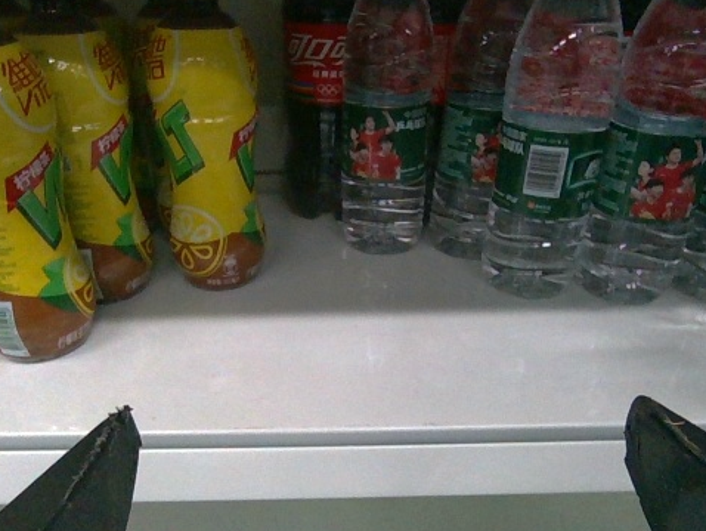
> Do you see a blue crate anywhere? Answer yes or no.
No
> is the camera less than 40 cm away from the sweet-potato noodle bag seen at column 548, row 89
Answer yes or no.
I can't see the sweet-potato noodle bag here.
